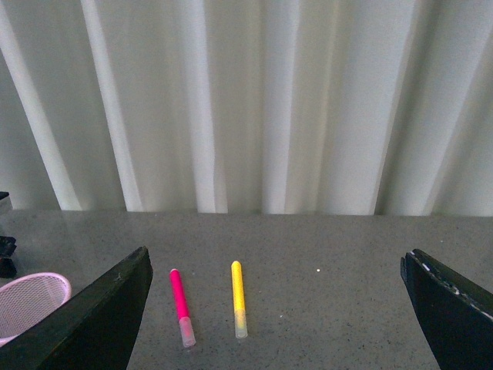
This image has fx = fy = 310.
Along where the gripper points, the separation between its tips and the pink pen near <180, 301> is 0.22 m.
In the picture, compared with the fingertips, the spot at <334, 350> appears lower.
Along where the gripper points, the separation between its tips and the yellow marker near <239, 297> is 0.22 m.
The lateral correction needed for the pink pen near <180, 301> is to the left.
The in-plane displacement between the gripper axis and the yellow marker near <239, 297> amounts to 0.02 m left and 0.28 m down.
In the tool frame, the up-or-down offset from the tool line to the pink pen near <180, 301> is 0.28 m down.
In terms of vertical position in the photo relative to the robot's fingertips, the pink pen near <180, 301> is further down.
